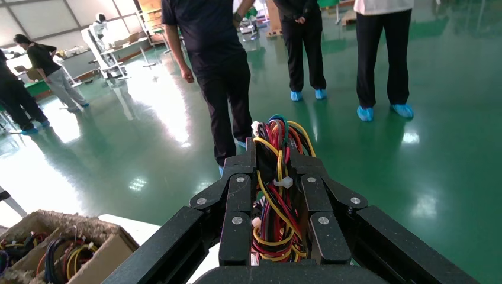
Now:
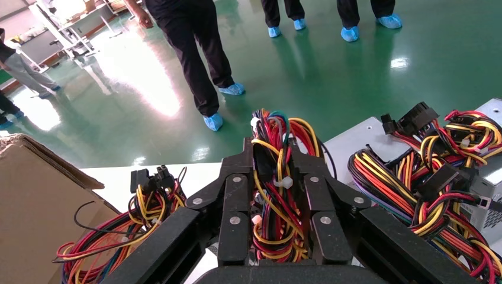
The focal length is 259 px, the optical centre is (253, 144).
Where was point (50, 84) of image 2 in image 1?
[81, 101]
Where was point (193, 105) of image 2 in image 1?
[211, 153]
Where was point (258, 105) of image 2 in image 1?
hidden
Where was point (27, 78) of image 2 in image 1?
[62, 92]
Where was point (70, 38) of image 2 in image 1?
[108, 62]
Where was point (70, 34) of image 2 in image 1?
[109, 58]
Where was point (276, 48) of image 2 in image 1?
[295, 109]
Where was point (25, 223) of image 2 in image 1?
out of view
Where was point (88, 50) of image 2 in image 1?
[121, 74]
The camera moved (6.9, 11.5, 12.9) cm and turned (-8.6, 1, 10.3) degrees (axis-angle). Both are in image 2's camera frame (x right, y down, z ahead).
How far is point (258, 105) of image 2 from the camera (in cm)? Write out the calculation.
Same point in image 1: hidden, so can't triangulate
Estimated depth ≈ 186.4 cm
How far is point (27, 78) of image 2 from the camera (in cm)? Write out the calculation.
Same point in image 1: (62, 92)
Lens distortion: small
With the camera's turn undone = (62, 92) rotated by (8.6, -1, -10.3) degrees = (38, 87)
Disparity in x = 38 - 27 = 11 px
Pixels from centre = 38 - 253 = -215 px
Depth = (focal length * move right - pixels from centre * move ahead) / disparity = (259 * 6.9 - (-215) * 12.9) / 11 = (1787.1 - (-2773.5)) / 11 = 4560.6 / 11 = 414.6 cm
